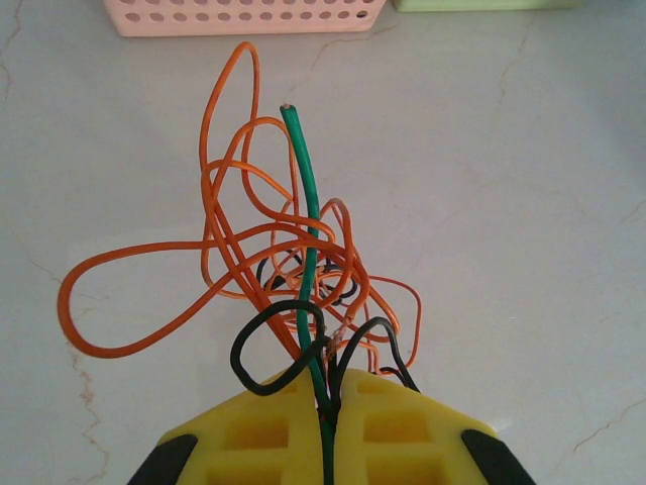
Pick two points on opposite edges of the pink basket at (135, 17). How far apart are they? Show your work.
Real span ≈ 18.6 cm
Opposite edges: (111, 18), (374, 18)
Span in the image = 374 - 111 = 263 px
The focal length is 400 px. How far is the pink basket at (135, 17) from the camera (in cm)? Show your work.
Depth = focal length × real span / span in the image = 400 × 18.6 / 263 = 28.3 cm
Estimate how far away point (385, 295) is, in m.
0.281
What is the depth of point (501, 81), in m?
0.341
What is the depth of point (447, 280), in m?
0.294
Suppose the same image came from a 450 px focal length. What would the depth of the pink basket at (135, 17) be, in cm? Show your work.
Depth = focal length × real span / span in the image = 450 × 18.6 / 263 = 31.8 cm
